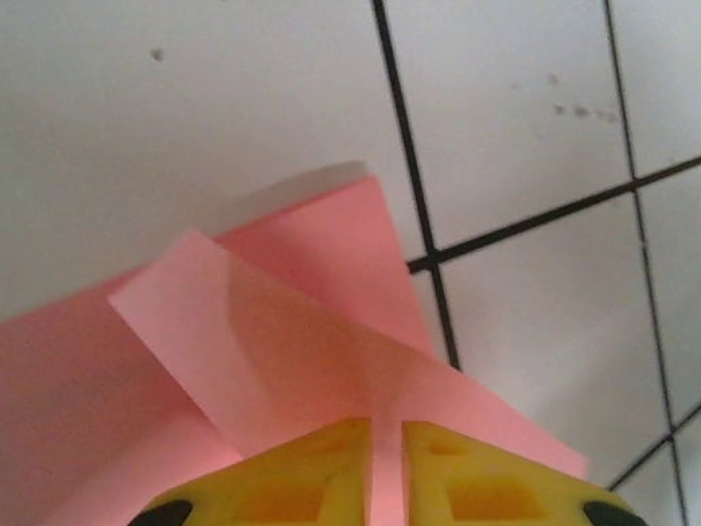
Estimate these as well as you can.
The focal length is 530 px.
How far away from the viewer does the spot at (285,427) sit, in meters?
Roughly 0.107 m from the viewpoint.
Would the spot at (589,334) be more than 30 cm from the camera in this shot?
no
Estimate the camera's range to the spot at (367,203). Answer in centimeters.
Around 12.7 cm.
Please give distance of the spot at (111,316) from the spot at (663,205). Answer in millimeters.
~197 mm
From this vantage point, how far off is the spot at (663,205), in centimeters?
Depth: 20.0 cm.
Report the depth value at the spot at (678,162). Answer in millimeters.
Close to 205 mm.
